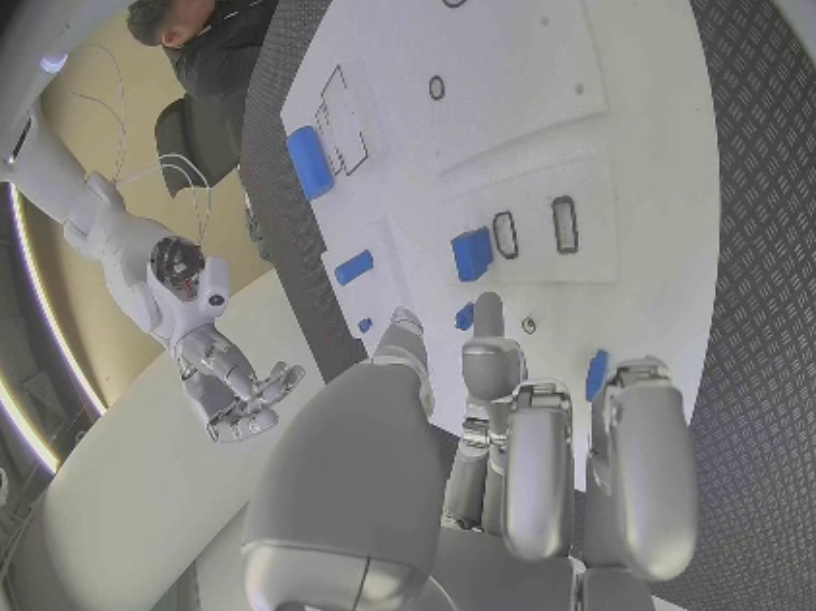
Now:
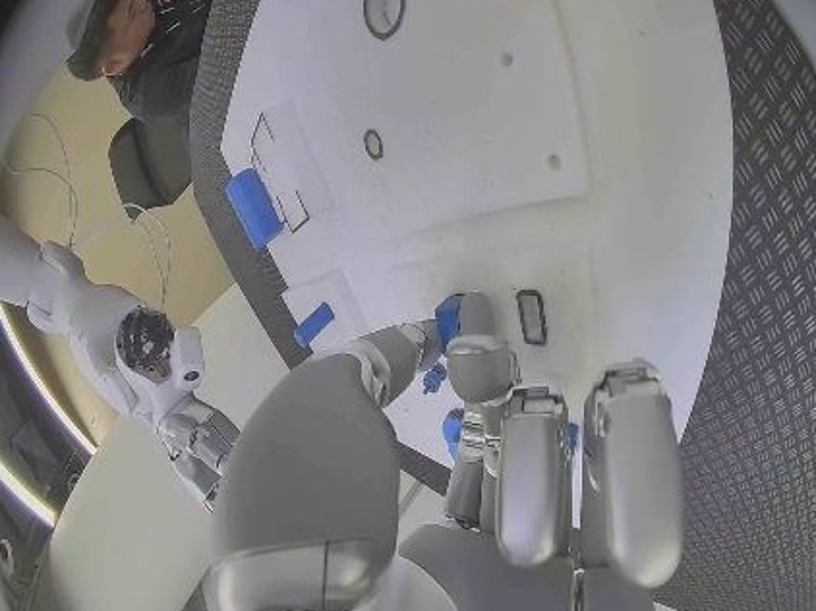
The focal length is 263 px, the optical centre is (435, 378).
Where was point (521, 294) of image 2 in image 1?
[556, 203]
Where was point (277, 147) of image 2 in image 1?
[348, 95]
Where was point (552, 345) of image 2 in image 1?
[582, 252]
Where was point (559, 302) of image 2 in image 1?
[588, 208]
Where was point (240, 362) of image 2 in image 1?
[260, 352]
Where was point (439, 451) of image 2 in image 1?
[459, 424]
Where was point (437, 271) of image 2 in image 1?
[481, 197]
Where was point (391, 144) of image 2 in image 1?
[452, 86]
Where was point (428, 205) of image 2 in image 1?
[479, 134]
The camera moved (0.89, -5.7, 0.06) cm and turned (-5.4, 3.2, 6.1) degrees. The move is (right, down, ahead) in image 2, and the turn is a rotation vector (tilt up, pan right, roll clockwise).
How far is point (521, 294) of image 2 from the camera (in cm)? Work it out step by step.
In image 1: (556, 203)
Lens distortion: too large to triangulate
Depth by eye ≈ 10.9 cm
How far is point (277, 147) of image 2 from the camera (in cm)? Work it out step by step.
In image 1: (348, 95)
Lens distortion: too large to triangulate
Depth by eye ≈ 12.4 cm
